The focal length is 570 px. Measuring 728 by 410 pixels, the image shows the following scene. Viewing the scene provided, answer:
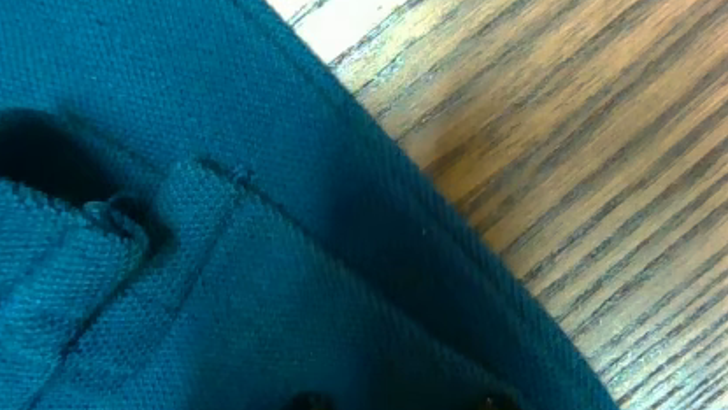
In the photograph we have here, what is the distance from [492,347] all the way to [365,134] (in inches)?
1.62

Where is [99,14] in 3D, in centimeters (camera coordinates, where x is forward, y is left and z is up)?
(9.1, 4.1, 3.0)

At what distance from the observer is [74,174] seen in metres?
0.093

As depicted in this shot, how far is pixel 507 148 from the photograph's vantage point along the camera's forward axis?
0.091 meters

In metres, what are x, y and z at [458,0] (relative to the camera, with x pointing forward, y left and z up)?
(0.089, -0.015, 0.032)

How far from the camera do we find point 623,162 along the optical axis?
9.0 centimetres

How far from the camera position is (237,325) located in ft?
0.301

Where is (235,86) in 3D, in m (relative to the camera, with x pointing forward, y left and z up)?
(0.092, 0.020, 0.019)

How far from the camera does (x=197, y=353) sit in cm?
9.2

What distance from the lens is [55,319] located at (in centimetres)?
9.0

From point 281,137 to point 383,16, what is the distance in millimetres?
25

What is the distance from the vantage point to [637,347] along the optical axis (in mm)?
94

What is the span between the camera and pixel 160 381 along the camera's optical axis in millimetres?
92

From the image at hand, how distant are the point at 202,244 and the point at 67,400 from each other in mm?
33

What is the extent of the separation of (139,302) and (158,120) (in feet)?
0.095

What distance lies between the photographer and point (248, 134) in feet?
0.302

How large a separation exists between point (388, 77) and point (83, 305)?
0.194 ft
